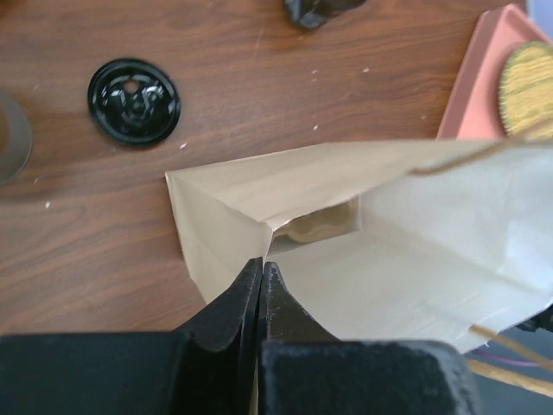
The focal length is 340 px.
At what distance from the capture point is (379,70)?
1.583 ft

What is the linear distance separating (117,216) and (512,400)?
2.423 feet

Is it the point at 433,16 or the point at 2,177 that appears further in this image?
the point at 433,16

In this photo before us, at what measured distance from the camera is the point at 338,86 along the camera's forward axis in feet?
1.51

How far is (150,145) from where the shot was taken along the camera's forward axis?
0.38 meters

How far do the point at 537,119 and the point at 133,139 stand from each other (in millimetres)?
644

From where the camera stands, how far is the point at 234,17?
1.316 ft

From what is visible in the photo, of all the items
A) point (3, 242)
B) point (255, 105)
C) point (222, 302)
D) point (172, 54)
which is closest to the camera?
point (222, 302)

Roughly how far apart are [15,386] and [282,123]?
1.385 ft

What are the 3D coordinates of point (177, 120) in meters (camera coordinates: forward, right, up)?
(0.367, -0.114, 0.098)

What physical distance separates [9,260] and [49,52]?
213 mm

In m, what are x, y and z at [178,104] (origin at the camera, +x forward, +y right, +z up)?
(0.363, -0.112, 0.115)

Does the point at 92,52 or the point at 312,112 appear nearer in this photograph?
the point at 92,52

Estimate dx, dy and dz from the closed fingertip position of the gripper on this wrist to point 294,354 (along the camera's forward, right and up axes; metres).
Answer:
(-0.116, 0.009, 0.010)

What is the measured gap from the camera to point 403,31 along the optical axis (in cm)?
49.5

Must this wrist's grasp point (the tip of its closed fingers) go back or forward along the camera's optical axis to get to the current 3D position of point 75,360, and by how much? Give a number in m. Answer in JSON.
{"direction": "back", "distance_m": 0.116}

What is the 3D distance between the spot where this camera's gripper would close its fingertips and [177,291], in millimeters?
282

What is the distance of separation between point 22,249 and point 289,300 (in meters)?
0.36

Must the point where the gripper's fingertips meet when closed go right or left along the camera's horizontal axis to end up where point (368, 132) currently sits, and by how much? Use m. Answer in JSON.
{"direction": "right", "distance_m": 0.132}

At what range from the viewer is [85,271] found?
1.176ft

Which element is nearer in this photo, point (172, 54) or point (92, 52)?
point (92, 52)

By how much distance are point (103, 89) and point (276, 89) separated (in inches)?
7.77

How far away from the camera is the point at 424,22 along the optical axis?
508 millimetres

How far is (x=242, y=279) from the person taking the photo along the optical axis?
11.5 centimetres

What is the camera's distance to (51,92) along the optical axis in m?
0.34

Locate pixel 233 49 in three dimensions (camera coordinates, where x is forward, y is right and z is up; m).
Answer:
(0.403, -0.058, 0.193)

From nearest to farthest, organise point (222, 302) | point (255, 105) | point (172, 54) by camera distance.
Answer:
point (222, 302)
point (172, 54)
point (255, 105)
